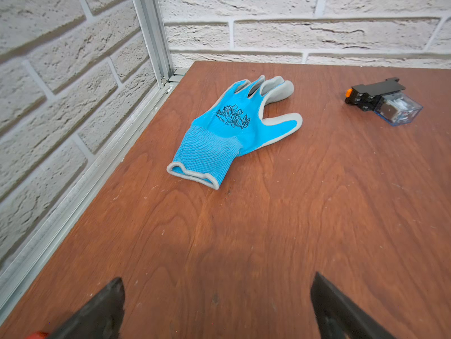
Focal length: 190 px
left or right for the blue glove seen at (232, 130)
Right
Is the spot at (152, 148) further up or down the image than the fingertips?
Up
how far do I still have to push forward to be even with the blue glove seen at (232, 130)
0.179m
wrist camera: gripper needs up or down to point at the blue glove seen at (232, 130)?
Up
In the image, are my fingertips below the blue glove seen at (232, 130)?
Yes
